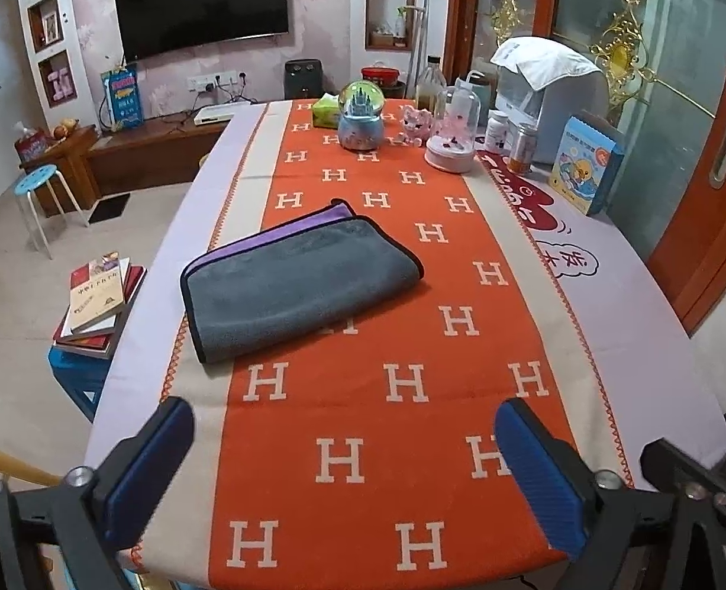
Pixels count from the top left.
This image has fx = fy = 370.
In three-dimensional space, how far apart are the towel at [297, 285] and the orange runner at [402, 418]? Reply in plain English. The real-world distance between the towel at [297, 285] and the orange runner at [402, 418] is approximately 21.0 centimetres.
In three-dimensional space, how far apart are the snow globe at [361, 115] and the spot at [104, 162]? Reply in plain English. The real-world distance between the snow globe at [361, 115] and the spot at [104, 162] is approximately 209.2 centimetres.
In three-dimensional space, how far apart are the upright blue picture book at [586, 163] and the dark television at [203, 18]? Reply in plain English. The real-world distance between the upright blue picture book at [586, 163] and the dark television at [203, 18] is approximately 217.9 centimetres.
